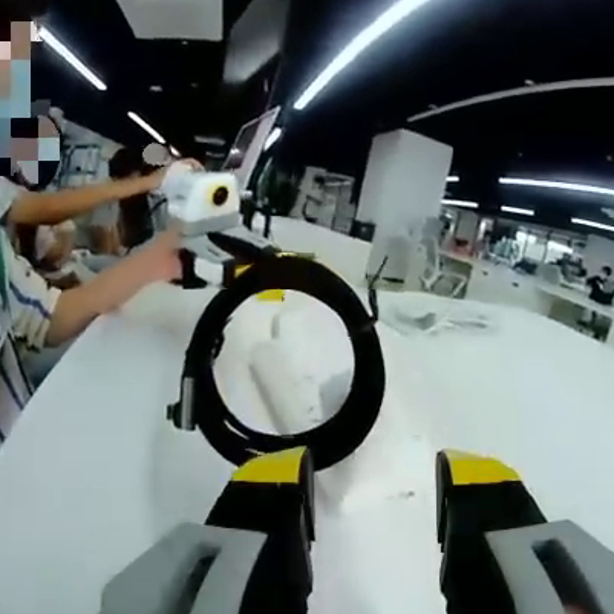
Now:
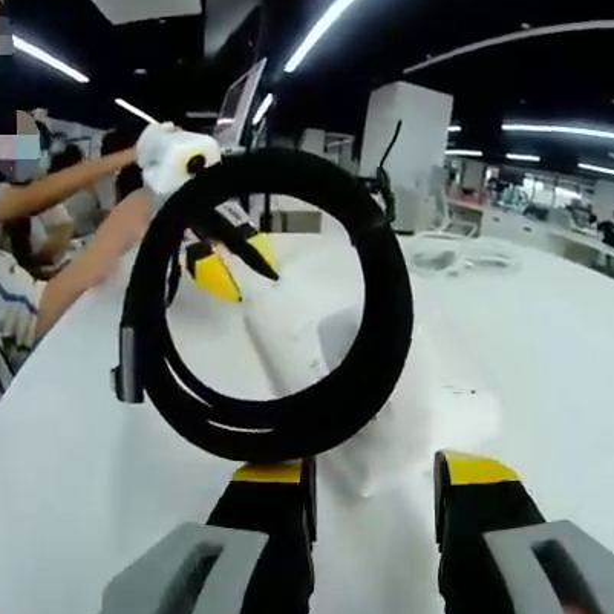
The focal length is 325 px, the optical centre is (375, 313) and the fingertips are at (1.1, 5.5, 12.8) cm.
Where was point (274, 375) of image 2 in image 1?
[273, 412]
